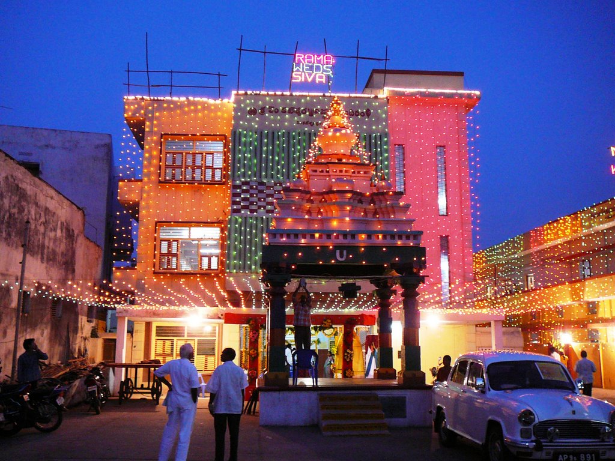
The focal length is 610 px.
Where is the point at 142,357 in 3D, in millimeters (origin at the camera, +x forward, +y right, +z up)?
(25219, -6779, -5223)

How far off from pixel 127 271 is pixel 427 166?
13065 mm

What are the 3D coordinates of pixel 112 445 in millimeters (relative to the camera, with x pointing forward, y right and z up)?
(10773, -3424, -3782)

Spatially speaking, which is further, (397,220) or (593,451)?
(397,220)

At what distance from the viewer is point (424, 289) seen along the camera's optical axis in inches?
977

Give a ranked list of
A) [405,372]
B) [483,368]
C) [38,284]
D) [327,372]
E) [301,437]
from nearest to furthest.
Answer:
[483,368]
[301,437]
[405,372]
[38,284]
[327,372]

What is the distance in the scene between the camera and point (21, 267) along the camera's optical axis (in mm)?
15961

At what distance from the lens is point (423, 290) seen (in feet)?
81.4

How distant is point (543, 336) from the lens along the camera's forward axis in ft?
97.8

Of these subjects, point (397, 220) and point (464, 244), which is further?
point (464, 244)

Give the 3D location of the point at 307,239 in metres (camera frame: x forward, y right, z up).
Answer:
(13.77, 0.01, -0.21)

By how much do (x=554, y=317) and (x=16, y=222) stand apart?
76.3 ft

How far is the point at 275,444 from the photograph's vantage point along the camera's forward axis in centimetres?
1106

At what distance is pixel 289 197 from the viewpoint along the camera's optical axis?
14.7 m

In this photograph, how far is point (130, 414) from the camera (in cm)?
1595

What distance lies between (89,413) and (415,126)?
17.2m

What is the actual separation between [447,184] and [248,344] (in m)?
10.9

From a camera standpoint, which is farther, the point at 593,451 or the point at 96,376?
the point at 96,376

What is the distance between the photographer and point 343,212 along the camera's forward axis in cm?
1462

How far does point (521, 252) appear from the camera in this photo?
33625 millimetres

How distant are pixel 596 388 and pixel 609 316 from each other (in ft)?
10.9

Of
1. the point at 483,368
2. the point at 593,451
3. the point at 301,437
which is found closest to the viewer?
the point at 593,451

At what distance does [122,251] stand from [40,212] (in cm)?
1268
